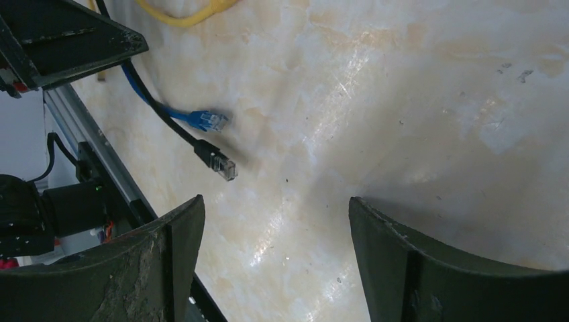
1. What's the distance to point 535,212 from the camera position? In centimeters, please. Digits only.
10.4
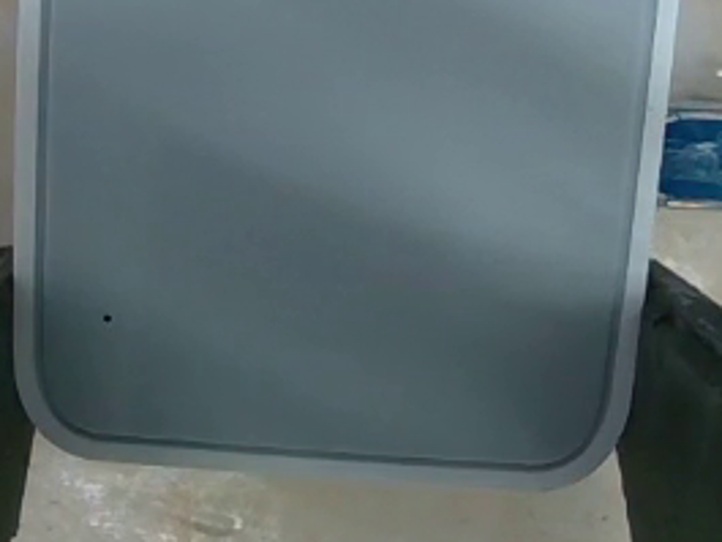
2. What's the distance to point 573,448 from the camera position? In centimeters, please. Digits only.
13.5
